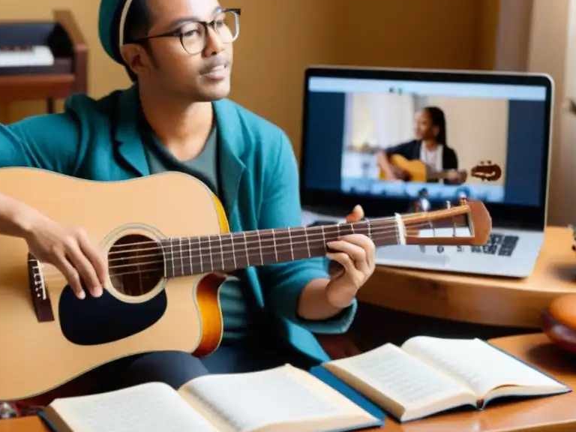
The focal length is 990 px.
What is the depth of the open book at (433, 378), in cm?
128.4
